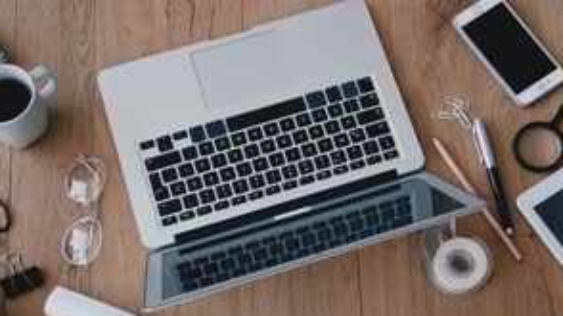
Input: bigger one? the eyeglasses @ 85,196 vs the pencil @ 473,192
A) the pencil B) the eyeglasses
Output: A
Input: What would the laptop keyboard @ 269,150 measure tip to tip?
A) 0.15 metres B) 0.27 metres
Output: B
